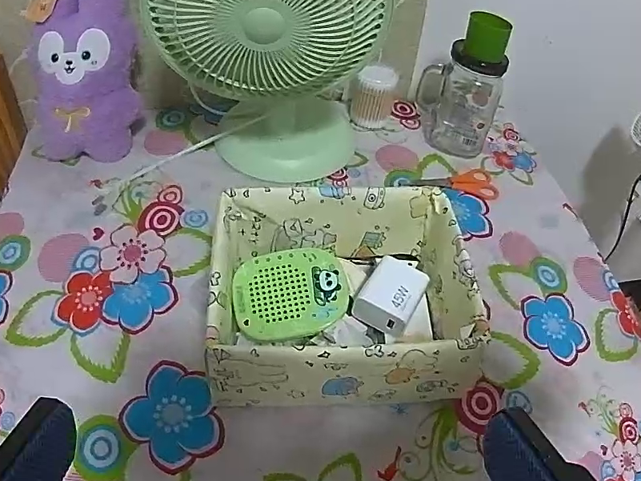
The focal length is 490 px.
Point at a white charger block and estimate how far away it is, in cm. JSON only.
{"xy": [393, 290], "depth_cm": 40.1}
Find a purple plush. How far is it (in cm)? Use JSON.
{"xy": [82, 51], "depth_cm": 49.6}
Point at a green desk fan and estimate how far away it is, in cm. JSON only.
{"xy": [264, 4], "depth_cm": 35.6}
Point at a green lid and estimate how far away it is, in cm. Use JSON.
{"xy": [486, 30], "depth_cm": 47.8}
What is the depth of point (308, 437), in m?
0.38
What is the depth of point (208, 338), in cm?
32.2
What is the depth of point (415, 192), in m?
0.41
